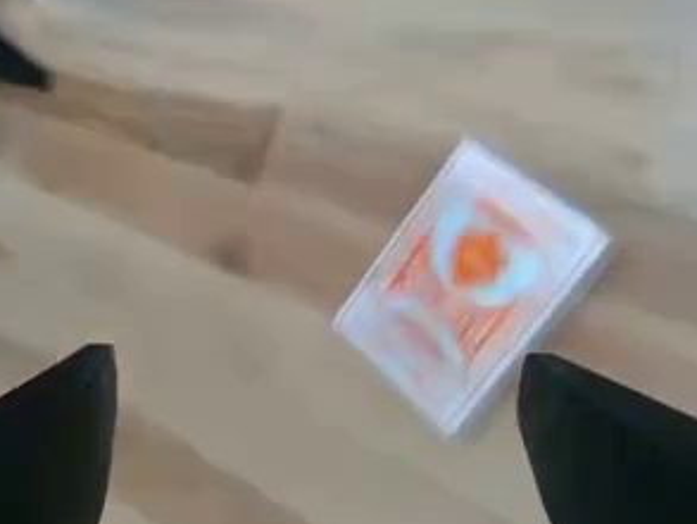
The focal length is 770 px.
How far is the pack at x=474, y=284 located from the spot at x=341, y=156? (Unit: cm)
9.3
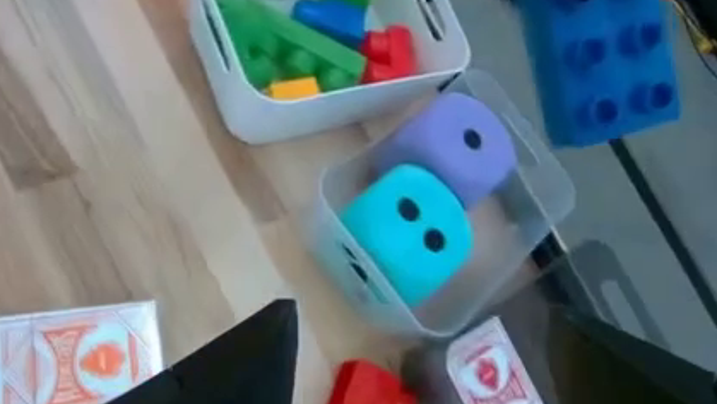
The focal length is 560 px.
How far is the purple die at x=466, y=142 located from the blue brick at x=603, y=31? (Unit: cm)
28.1
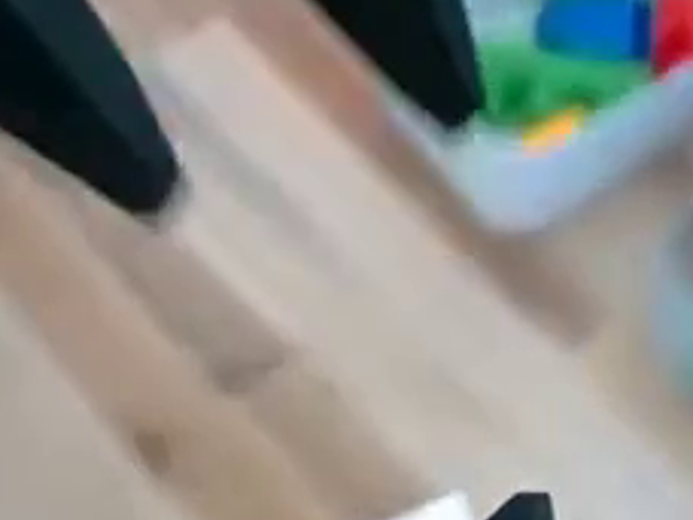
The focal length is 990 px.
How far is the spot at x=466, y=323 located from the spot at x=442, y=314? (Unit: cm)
1.2
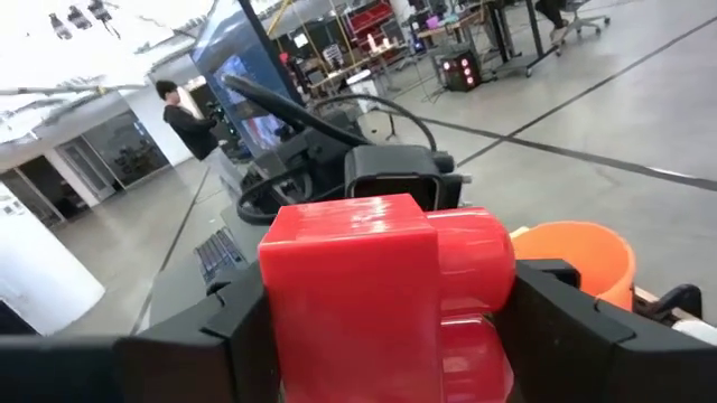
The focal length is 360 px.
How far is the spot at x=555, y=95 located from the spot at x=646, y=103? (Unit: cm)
88.9
